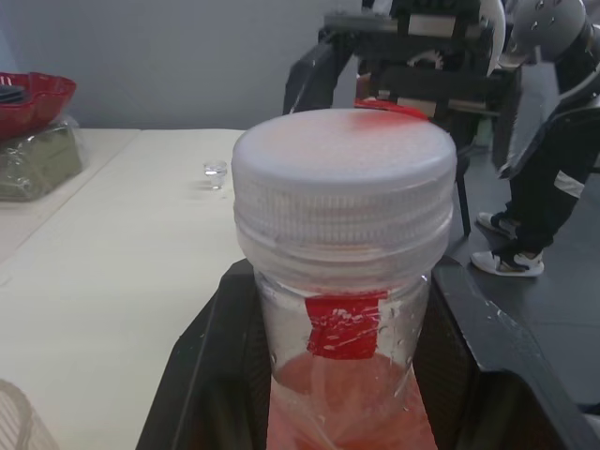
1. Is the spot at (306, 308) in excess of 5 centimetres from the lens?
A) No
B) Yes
B) Yes
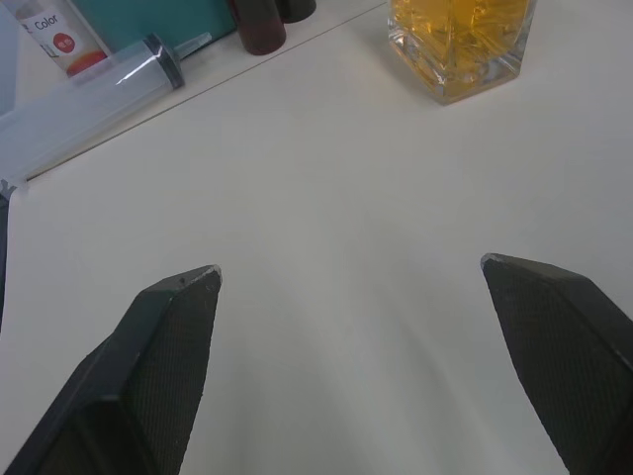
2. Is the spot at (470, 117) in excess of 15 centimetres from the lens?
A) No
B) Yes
B) Yes
